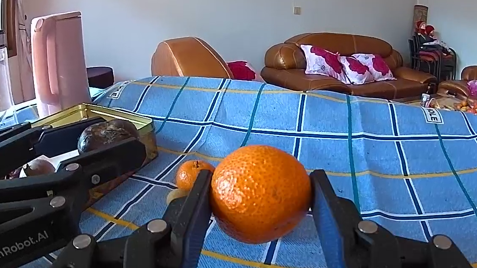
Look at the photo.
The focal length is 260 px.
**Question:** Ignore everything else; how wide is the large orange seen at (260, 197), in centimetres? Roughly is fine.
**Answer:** ~4 cm

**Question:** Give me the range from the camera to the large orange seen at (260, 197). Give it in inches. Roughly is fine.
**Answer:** ~4 in

